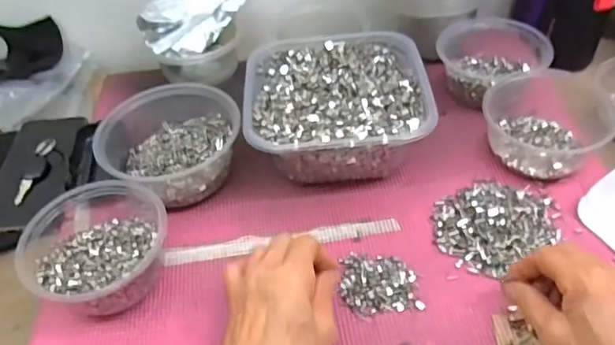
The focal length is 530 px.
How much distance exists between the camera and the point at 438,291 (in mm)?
431

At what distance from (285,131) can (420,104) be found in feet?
0.417

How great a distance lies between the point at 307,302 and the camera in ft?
1.117

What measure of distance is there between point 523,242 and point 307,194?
198mm

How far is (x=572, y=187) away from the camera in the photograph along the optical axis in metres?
0.491

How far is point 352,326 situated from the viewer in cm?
41.5

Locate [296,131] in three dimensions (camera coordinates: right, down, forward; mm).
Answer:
(-10, -36, 475)

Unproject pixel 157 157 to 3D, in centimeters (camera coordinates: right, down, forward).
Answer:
(-14.8, -1.4, 52.0)

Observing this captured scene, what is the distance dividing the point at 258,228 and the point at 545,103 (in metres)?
0.339

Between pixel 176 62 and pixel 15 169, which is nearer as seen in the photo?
pixel 15 169

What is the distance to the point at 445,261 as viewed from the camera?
0.450 m

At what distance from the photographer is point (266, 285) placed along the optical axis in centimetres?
34.6

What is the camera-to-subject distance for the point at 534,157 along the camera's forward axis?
1.621ft

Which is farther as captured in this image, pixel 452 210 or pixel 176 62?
pixel 176 62

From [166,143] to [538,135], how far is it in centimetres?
37.1

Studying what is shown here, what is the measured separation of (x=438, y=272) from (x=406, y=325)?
0.187ft

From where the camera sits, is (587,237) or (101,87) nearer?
(587,237)

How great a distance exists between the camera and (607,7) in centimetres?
55.0

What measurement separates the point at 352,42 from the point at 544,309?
33.5cm

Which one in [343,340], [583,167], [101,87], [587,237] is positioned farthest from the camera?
[101,87]

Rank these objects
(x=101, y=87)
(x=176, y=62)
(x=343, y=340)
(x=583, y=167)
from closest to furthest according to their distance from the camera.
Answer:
(x=343, y=340) < (x=583, y=167) < (x=176, y=62) < (x=101, y=87)

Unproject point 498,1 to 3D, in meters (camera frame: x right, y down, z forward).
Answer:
(0.254, -0.226, 0.702)

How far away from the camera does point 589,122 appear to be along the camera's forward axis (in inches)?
21.33
